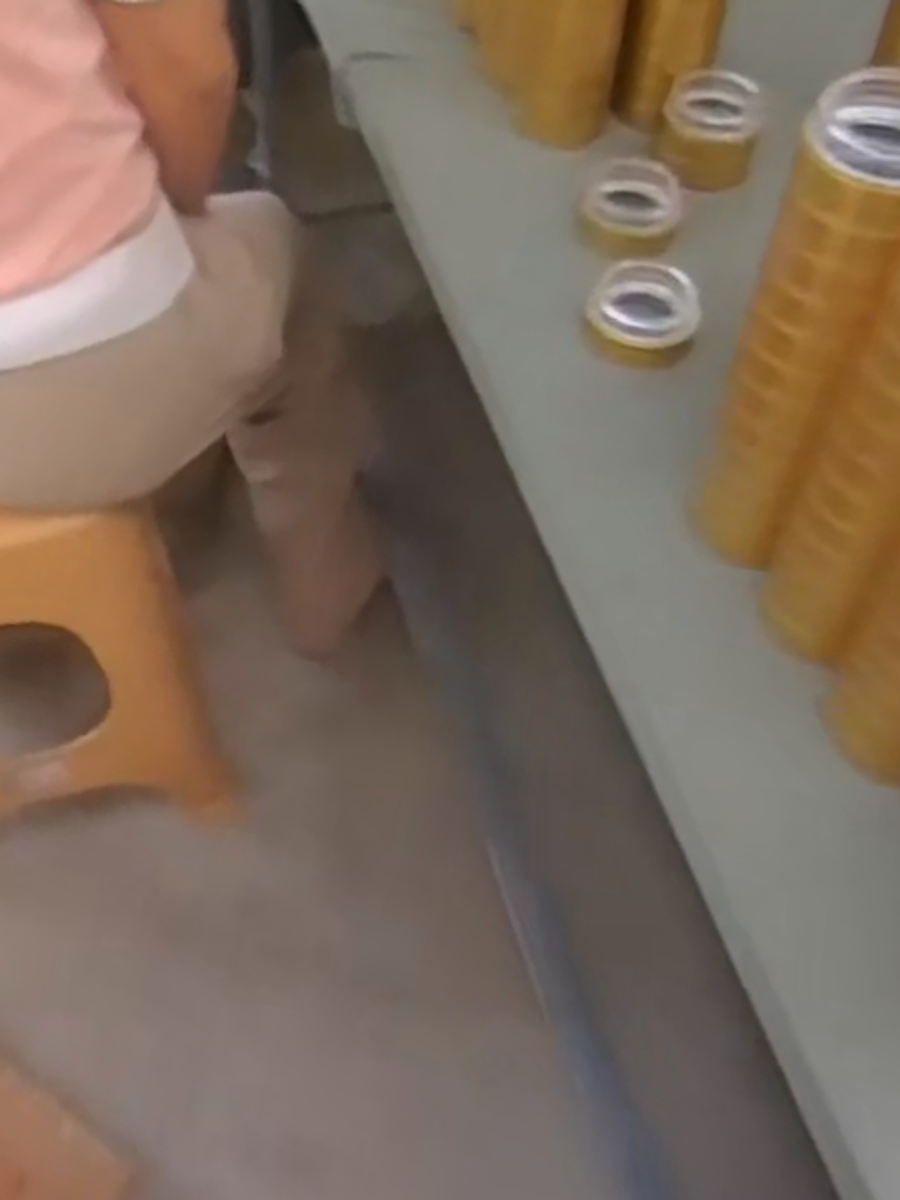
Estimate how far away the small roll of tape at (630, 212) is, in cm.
84.2
